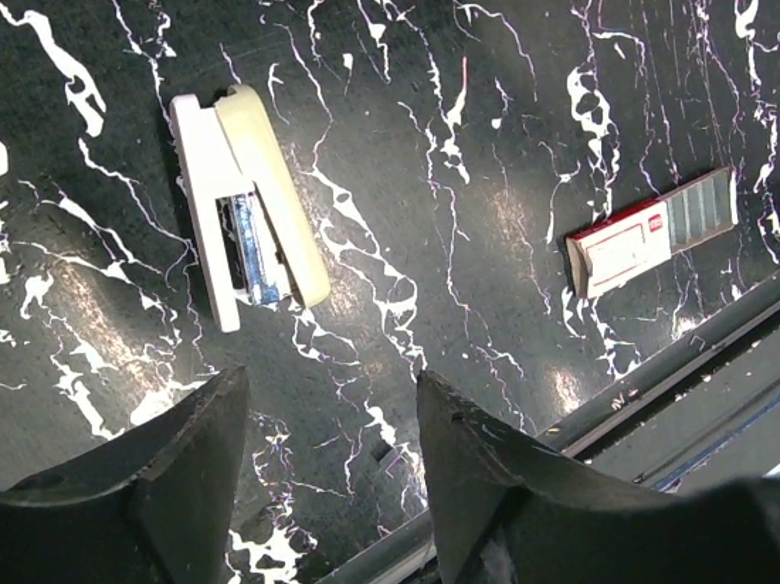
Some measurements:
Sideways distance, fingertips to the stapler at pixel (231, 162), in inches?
1.7 left
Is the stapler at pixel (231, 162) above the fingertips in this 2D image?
yes
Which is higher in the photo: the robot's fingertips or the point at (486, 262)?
the point at (486, 262)
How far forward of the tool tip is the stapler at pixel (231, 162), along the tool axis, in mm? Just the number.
119
